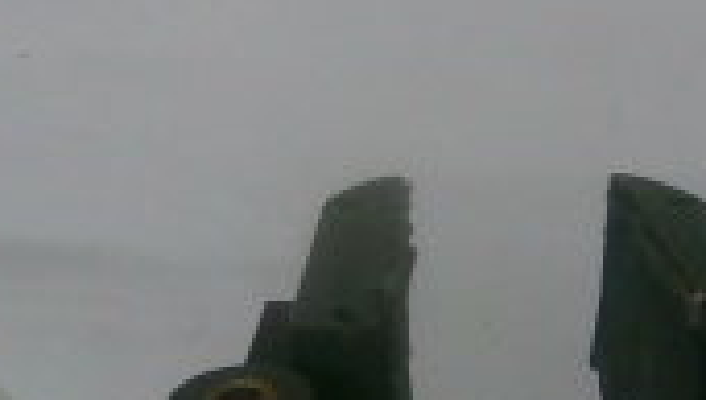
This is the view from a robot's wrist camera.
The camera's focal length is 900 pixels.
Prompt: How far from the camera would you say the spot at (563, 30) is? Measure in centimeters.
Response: 24.9 cm

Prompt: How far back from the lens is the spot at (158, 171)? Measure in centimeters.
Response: 24.5 cm

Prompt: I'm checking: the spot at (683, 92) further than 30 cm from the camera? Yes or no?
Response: No

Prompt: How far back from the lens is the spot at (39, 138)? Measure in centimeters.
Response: 26.2 cm

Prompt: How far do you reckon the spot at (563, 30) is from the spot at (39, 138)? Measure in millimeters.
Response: 152 mm

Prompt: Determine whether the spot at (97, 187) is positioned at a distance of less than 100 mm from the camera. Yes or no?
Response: No

